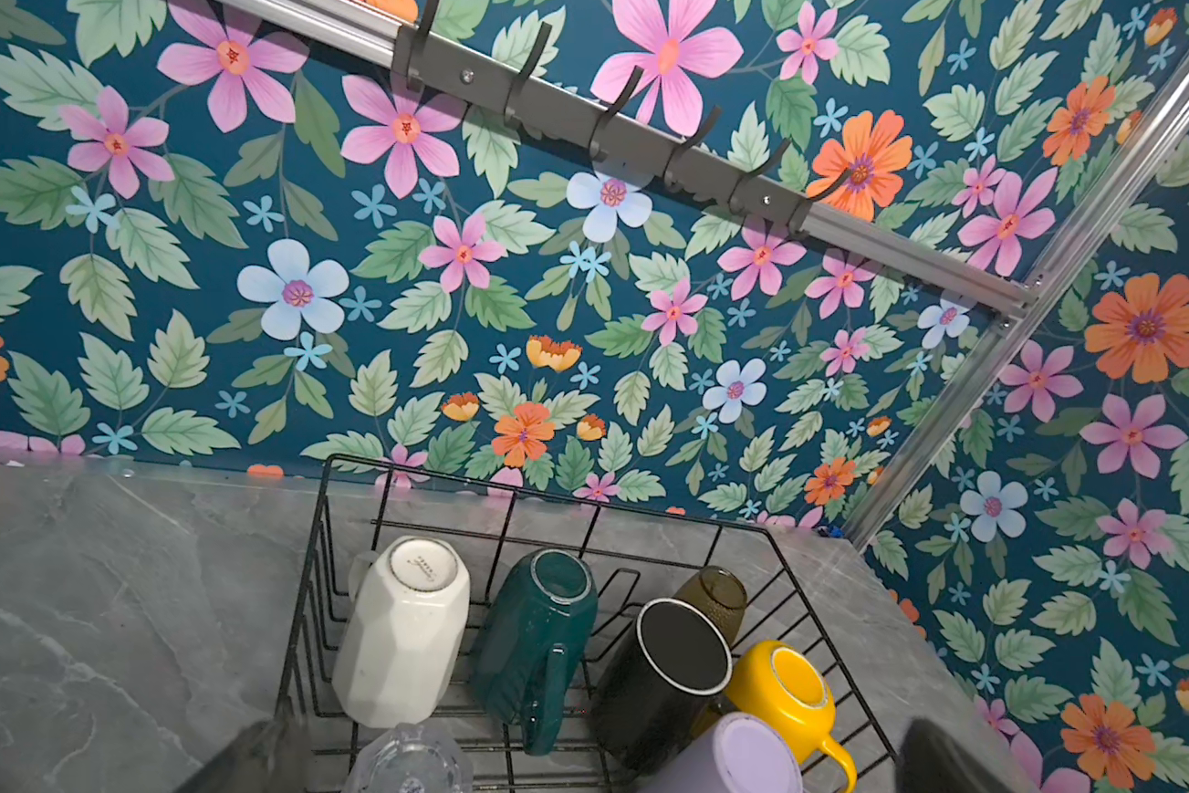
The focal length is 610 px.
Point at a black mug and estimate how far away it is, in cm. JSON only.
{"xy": [665, 672], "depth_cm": 44.1}
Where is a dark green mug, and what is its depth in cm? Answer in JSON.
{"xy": [537, 626], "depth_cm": 43.4}
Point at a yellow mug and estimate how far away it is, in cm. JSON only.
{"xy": [775, 691], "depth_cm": 46.7}
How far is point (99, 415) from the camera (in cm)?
54.7
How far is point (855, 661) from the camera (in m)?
0.733
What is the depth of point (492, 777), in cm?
46.2
